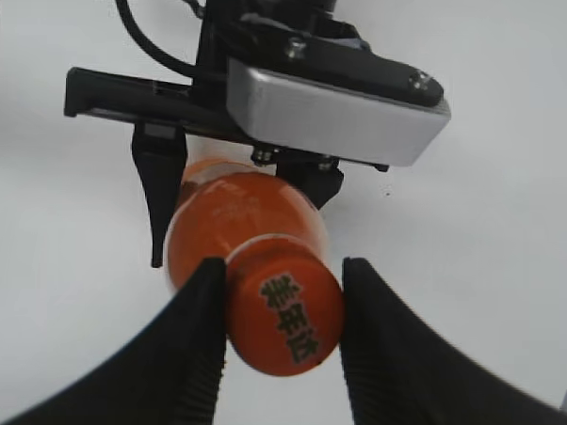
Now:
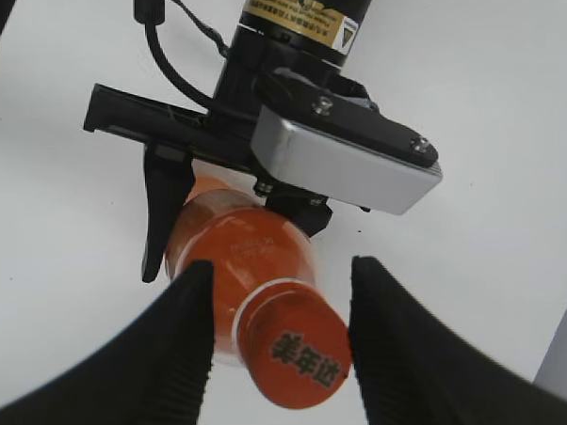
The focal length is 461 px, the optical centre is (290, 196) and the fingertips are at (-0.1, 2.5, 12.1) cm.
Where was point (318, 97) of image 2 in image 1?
[289, 38]
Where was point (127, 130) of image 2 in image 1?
[112, 111]
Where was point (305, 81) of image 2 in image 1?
[279, 25]
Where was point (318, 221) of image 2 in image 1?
[329, 187]
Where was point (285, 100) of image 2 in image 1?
[251, 46]
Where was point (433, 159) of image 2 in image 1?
[437, 95]
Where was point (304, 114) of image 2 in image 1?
[275, 60]
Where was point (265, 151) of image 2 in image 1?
[240, 109]
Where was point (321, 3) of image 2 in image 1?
out of view
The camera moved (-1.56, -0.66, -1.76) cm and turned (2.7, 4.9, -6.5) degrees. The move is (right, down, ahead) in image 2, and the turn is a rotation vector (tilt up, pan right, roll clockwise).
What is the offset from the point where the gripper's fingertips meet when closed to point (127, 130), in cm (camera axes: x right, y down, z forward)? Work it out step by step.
Same point in image 1: (112, 111)
Lens distortion: small
Corrected for the turn = (112, 111) rotated by (-2.7, -4.9, 6.5) degrees = (77, 108)
Parallax in x = 77 - 127 = -50 px
Pixels from centre = 77 - 290 = -213 px
Depth = (focal length * move right - pixels from centre * move ahead) / parallax = (461 * (-1.56) - (-213) * (-1.76)) / (-50) = (-719.16 - 374.88) / (-50) = -1094.04 / (-50) = 21.9 cm
Right of the camera = (x - centre x) * depth / focal length = (127 - 290) * 21.9 / 461 = -7.7 cm
Down from the camera = (y - centre y) * depth / focal length = (130 - 196) * 21.9 / 461 = -3.1 cm
Offset = (right, down, depth) - fingertips = (-7.7, -3.1, 21.9) - (-0.1, 2.5, 12.1) = (-7.6, -5.6, 9.8) cm
If I closed now, would that point be between the fingertips? no
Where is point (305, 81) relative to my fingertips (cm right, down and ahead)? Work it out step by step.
Same point in image 1: (279, 25)
Lens distortion: small
Corrected for the turn = (279, 25) rotated by (-2.7, -4.9, 6.5) degrees = (258, 46)
Parallax in x = 258 - 305 = -47 px
Pixels from centre = 258 - 290 = -32 px
Depth = (focal length * move right - pixels from centre * move ahead) / parallax = (461 * (-1.56) - (-32) * (-1.76)) / (-47) = (-719.16 - 56.32) / (-47) = -775.48 / (-47) = 16.5 cm
Right of the camera = (x - centre x) * depth / focal length = (305 - 290) * 16.5 / 461 = 0.5 cm
Down from the camera = (y - centre y) * depth / focal length = (81 - 196) * 16.5 / 461 = -4.1 cm
Offset = (right, down, depth) - fingertips = (0.5, -4.1, 16.5) - (-0.1, 2.5, 12.1) = (0.6, -6.6, 4.4) cm
If I closed now, would that point be between the fingertips? no
